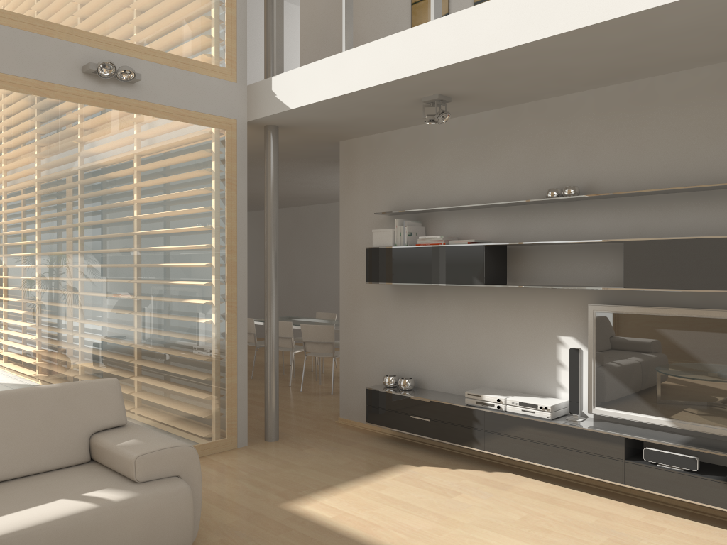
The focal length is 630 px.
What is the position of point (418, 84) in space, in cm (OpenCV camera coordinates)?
(37, -125, 418)

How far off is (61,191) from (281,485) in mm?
2468

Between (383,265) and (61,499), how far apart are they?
3036 mm

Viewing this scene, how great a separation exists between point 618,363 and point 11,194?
402 centimetres

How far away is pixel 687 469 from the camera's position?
361 centimetres

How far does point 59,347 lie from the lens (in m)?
4.18

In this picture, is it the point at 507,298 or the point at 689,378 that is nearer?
the point at 689,378

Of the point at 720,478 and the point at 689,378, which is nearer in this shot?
the point at 720,478

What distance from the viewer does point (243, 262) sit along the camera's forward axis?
5.22 m

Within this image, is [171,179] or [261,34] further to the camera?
[261,34]

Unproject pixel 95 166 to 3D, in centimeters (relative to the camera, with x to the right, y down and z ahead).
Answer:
(-185, -73, 434)

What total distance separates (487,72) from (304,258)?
8.65m

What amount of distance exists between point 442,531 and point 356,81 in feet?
9.58

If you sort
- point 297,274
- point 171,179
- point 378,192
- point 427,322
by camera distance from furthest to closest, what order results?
point 297,274
point 378,192
point 427,322
point 171,179

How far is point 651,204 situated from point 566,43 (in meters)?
1.24

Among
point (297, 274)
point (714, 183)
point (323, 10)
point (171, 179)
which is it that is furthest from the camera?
point (297, 274)

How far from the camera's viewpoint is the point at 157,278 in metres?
4.67

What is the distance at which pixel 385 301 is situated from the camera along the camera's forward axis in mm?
5642

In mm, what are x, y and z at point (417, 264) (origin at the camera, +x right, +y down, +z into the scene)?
(425, -65, 4990)

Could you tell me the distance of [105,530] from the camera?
9.23 feet

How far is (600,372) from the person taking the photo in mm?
4158

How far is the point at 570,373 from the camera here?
14.0 ft

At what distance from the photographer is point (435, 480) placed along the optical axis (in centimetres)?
439
